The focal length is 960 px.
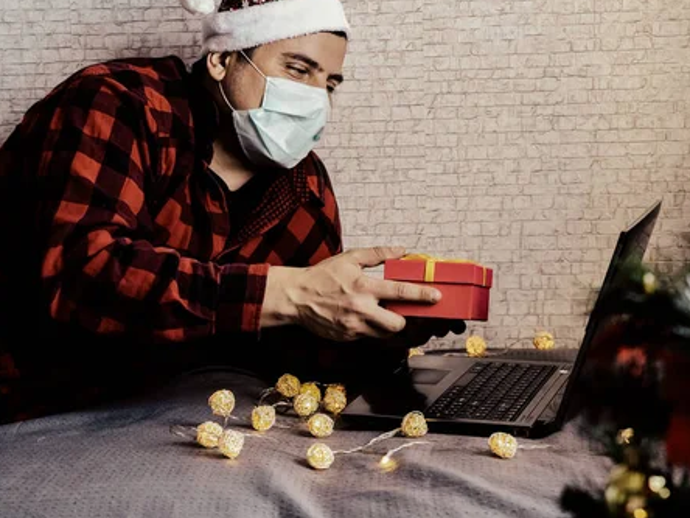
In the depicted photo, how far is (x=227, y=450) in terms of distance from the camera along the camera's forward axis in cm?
102

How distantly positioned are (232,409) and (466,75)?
2.71 ft

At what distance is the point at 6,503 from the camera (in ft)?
2.95

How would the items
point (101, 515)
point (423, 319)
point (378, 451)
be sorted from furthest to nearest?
point (423, 319), point (378, 451), point (101, 515)

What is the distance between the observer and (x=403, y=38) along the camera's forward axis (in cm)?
171

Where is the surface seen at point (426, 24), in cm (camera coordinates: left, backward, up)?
(-15, -171, 42)

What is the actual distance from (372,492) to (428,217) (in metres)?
0.90

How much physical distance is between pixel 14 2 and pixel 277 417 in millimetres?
993

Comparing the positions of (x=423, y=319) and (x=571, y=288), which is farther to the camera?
(x=571, y=288)

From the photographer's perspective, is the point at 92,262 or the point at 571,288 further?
the point at 571,288

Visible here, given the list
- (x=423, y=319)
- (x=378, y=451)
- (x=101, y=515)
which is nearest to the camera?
(x=101, y=515)

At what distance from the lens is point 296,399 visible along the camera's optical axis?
47.9 inches

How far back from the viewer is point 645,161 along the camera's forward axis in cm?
172

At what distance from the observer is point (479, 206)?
175 cm

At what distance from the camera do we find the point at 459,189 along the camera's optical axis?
5.74ft

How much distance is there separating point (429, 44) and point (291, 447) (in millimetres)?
889

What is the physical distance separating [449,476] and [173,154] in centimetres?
71

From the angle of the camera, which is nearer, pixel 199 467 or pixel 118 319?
pixel 199 467

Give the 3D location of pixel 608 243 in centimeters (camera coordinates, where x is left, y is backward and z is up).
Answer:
(-48, -175, 3)

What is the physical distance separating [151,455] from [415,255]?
44 centimetres

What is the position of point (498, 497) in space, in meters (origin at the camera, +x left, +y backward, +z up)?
(-0.14, -0.89, -0.22)

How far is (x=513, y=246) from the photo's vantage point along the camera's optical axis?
5.76ft

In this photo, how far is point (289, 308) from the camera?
126 centimetres
